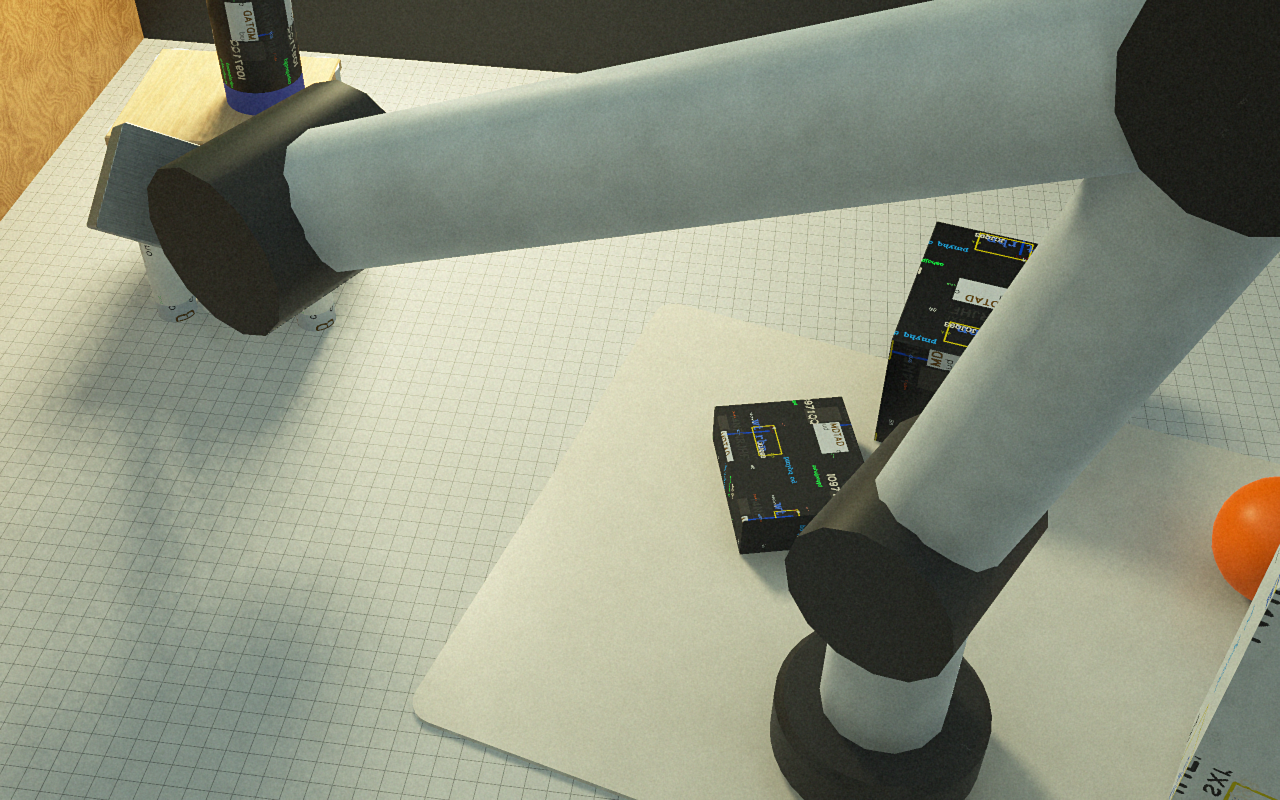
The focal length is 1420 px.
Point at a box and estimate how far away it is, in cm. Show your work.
Position in the image: (782, 466)
Endpoints: (723, 484), (860, 452)
Size in pixels = √((860 - 723)² + (484 - 452)²) = 141 px
Real size ≈ 7.9 cm
Distance = focal length · real size / size in pixels = 1420 · 7.9 / 141 = 79.6 cm
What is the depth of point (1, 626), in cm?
73.0
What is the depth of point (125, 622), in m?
0.73
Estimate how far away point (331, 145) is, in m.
0.54
